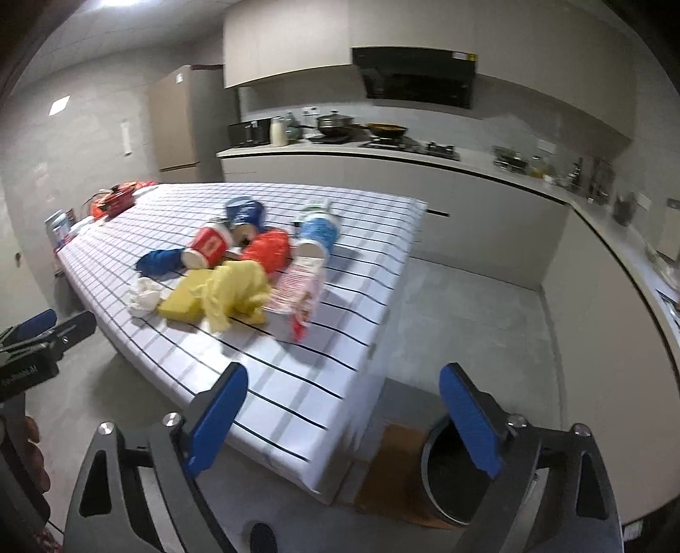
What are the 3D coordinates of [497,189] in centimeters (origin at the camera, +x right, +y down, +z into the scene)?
(98.6, -66.6, 136.0)

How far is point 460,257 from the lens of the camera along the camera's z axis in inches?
70.28

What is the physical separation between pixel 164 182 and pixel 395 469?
10.375 feet

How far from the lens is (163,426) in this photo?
6.4 centimetres

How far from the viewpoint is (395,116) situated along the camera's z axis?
1.75m

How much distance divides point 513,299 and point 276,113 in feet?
8.74

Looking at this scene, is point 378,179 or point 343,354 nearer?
point 343,354

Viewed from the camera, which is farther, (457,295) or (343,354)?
(457,295)

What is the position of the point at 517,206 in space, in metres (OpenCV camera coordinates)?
(1.141, -0.573, 1.356)

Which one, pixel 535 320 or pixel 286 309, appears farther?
pixel 535 320

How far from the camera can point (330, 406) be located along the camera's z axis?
0.24 meters

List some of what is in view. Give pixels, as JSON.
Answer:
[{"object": "dark bin", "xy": [446, 481]}]

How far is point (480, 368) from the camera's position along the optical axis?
120.1 centimetres

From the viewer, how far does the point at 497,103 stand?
1.32 metres

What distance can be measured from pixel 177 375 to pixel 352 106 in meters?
2.33

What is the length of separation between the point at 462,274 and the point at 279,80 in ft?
7.89

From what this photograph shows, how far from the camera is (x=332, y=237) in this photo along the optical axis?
41.1 centimetres

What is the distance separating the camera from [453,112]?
154.3cm
